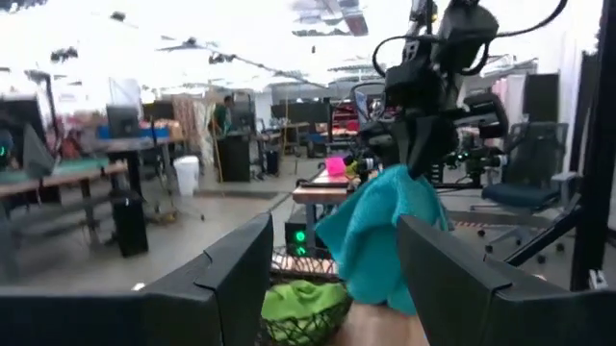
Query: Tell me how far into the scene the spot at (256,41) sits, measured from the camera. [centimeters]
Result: about 560.8 cm
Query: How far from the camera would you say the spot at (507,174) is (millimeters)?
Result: about 2890 mm
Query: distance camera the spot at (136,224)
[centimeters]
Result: about 317.9 cm
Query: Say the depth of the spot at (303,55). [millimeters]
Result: about 5568 mm
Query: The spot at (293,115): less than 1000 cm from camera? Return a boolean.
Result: true
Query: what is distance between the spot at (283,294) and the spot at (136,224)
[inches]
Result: about 119.6 in
